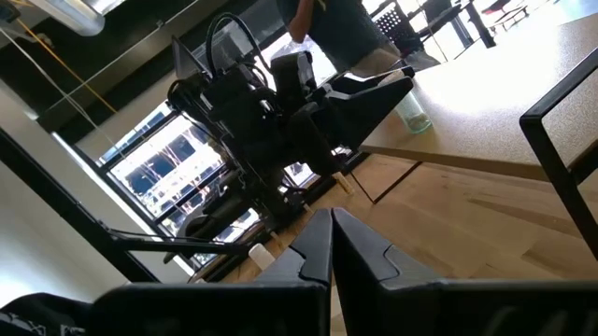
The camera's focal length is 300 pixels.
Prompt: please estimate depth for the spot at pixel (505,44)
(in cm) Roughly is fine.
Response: 35 cm.

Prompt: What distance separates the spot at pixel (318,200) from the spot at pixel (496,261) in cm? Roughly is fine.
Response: 49 cm.

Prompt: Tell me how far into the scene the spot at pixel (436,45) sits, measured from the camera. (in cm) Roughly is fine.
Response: 275 cm.

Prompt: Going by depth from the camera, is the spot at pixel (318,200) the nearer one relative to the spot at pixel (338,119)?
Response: No.

